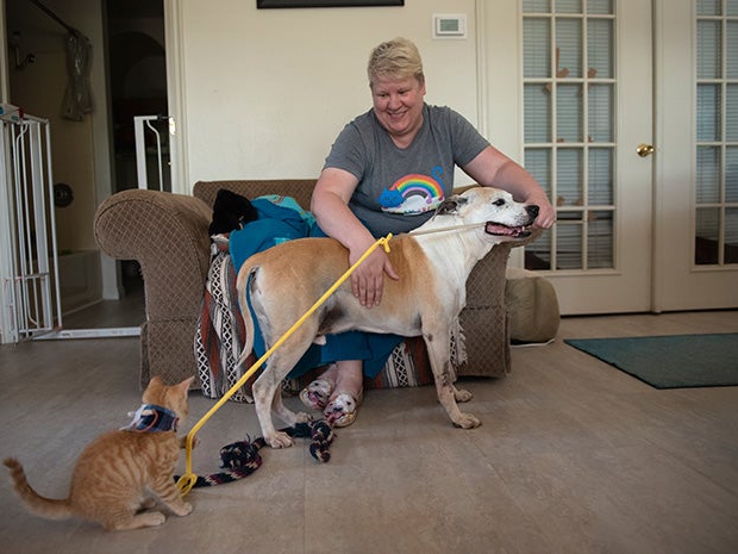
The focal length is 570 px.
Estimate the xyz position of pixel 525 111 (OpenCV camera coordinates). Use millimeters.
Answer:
(919, -973, 3389)

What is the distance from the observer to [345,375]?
185 centimetres

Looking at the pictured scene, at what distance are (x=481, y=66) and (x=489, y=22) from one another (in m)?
0.26

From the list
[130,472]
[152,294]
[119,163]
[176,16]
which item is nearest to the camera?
[130,472]

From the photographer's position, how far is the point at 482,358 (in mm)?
2046

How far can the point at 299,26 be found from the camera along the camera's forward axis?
313 centimetres

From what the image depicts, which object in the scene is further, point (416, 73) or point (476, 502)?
point (416, 73)

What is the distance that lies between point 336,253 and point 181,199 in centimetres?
87

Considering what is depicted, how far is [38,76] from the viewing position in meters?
4.78

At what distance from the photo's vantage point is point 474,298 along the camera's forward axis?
80.3 inches

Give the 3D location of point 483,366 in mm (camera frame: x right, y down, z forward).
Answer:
(409, 318, 2049)

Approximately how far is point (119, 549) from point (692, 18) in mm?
3868

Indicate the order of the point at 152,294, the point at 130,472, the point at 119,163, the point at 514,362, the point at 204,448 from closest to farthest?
the point at 130,472 < the point at 204,448 < the point at 152,294 < the point at 514,362 < the point at 119,163

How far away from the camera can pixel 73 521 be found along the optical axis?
108 centimetres

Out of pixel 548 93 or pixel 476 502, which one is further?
pixel 548 93

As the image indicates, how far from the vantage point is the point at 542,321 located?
2.69m

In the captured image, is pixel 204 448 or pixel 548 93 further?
pixel 548 93

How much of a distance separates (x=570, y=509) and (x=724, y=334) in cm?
212

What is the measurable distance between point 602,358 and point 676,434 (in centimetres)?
87

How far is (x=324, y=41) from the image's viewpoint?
3.15 m

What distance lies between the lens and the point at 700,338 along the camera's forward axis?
8.74ft

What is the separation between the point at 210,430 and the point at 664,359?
1.76m

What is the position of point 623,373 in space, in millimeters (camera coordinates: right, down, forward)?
(931, 353, 2123)
